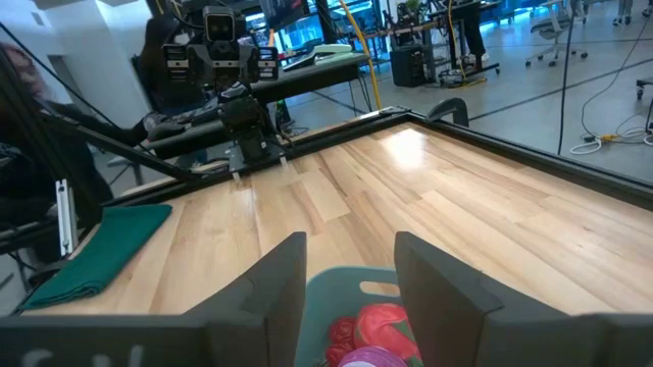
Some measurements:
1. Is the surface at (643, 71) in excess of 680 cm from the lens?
No
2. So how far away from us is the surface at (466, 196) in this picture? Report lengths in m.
0.428 m
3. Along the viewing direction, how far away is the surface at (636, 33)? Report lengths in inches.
171.4 in
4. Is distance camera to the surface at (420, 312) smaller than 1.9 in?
No
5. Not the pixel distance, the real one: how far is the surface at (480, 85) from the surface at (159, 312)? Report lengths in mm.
4644 mm
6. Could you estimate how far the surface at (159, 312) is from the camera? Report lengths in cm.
37.0 cm
